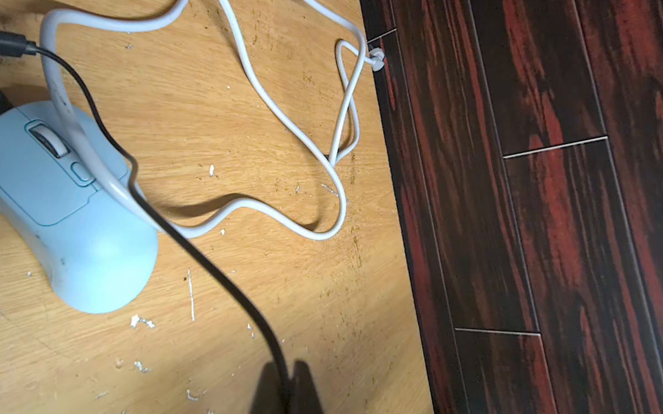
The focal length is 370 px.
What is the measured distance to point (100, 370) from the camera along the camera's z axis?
0.19 meters

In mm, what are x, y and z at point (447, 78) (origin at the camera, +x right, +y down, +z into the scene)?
(167, -180, 561)

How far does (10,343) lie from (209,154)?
16.0 cm

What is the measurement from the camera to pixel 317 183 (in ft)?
1.31

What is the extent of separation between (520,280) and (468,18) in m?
0.34

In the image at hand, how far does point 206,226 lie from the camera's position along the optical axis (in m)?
0.24

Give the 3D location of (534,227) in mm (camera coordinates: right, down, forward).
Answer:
(260, 20, 535)

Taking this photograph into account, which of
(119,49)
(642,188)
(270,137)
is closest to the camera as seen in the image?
(119,49)

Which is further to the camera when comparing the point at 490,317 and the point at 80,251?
the point at 490,317

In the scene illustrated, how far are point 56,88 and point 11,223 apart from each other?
0.210 ft

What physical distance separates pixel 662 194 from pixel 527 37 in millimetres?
226

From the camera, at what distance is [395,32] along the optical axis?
58.7 cm

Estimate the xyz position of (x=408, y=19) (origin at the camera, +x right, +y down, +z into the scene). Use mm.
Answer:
(117, -275, 575)

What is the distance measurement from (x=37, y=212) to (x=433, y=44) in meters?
0.55

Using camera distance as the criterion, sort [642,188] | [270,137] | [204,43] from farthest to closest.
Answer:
[642,188] > [270,137] > [204,43]

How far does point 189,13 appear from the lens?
0.27m

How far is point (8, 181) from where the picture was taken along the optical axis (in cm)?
13.9

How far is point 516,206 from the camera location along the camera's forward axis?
0.54 meters

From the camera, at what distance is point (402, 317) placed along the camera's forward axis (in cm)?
54.3

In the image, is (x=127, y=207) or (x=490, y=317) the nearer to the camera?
(x=127, y=207)

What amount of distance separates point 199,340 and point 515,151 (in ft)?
1.52

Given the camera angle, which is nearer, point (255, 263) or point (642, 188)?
point (255, 263)

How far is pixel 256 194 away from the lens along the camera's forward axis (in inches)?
12.40
